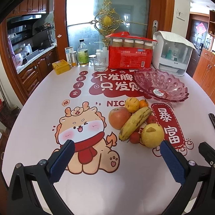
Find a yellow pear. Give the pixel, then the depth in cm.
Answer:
(152, 135), 24.1 cm

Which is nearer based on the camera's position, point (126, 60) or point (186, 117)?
point (186, 117)

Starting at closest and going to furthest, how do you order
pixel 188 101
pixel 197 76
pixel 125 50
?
pixel 188 101, pixel 125 50, pixel 197 76

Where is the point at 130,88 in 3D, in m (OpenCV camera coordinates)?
(0.108, -0.089, 0.468)

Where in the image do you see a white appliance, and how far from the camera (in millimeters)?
(173, 53), 497 millimeters

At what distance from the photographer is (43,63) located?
4.685 feet

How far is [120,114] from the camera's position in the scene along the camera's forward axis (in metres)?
0.292

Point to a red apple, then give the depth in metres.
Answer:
[118, 117], 0.290 metres

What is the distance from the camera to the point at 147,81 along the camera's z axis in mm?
489

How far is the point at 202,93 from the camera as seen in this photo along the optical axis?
470mm

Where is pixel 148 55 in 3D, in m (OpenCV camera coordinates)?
(0.248, -0.335, 0.544)

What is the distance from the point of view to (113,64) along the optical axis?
590 mm

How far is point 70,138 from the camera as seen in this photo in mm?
298

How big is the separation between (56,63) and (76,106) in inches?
20.14

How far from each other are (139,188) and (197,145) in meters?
0.263

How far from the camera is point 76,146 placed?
0.279m

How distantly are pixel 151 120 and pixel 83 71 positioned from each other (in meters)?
0.517

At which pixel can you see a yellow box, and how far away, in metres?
(61, 66), 0.599 metres

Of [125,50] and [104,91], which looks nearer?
[104,91]

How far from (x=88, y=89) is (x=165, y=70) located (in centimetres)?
54.1

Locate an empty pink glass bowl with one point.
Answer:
(160, 85)

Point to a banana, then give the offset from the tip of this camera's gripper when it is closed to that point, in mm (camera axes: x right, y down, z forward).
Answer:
(135, 122), offset (65, 1, 140)

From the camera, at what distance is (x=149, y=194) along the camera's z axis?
171 mm
